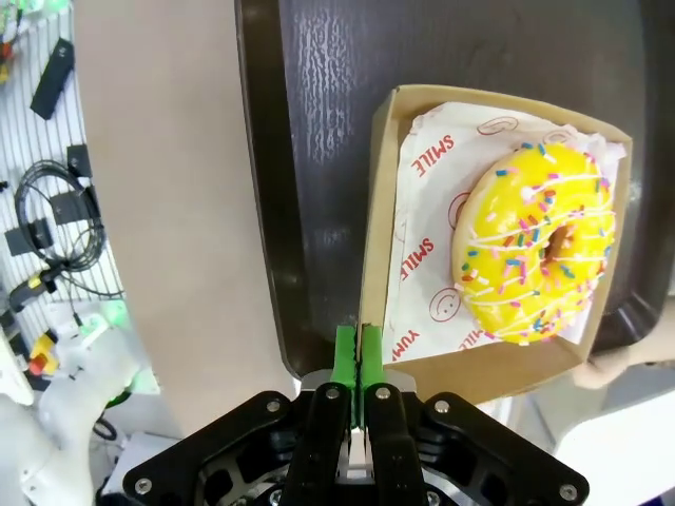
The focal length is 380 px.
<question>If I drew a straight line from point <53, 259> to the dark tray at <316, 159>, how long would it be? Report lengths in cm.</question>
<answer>61.1 centimetres</answer>
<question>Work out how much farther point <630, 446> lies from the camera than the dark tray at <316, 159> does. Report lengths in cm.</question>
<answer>25.2 centimetres</answer>
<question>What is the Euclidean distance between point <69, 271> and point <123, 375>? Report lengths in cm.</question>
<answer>23.9 centimetres</answer>
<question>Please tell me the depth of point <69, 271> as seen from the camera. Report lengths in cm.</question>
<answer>64.3 centimetres</answer>
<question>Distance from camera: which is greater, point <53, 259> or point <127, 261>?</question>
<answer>point <53, 259></answer>
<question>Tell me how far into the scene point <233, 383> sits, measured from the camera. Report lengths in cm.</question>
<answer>55.5 centimetres</answer>
